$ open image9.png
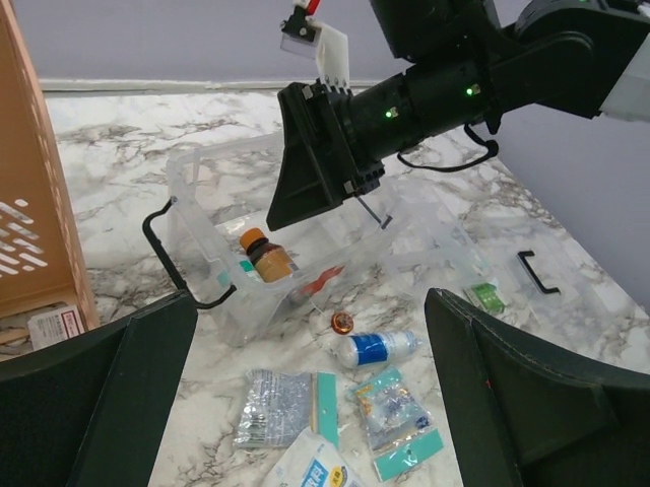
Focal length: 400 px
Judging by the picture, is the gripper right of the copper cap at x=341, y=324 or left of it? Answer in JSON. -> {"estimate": "left"}
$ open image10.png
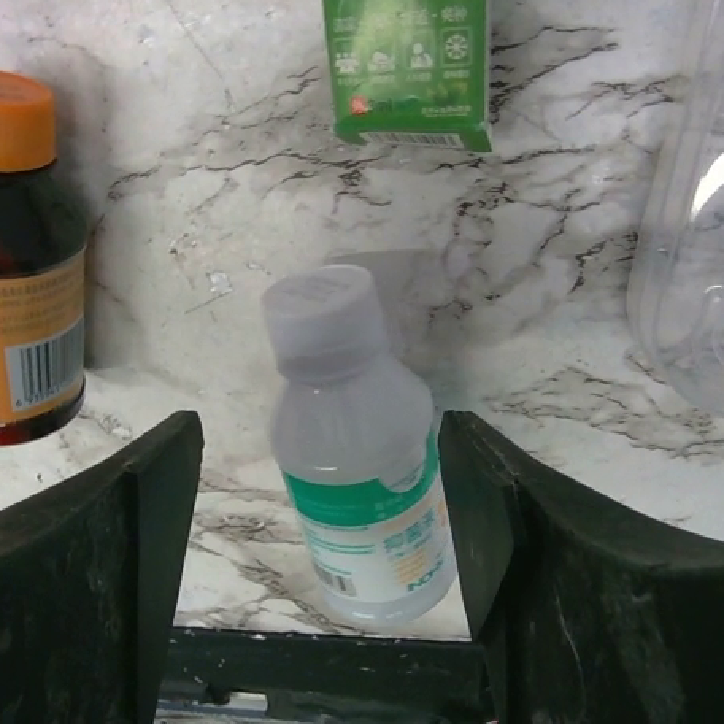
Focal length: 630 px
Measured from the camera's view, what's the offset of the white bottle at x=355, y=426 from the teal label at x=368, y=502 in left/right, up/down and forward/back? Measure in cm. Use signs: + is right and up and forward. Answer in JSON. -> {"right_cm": -0.3, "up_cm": 1.9, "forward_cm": -0.5}
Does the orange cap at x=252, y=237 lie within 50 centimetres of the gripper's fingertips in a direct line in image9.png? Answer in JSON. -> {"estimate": true}
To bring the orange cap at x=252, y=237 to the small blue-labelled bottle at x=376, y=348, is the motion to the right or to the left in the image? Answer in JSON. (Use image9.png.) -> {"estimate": "right"}
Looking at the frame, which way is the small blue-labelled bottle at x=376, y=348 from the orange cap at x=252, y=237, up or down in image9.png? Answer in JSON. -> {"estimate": "down"}
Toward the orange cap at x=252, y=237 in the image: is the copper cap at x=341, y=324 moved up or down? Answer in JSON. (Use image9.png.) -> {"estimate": "up"}
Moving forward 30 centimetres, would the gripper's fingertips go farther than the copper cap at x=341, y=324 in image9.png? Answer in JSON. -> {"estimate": true}
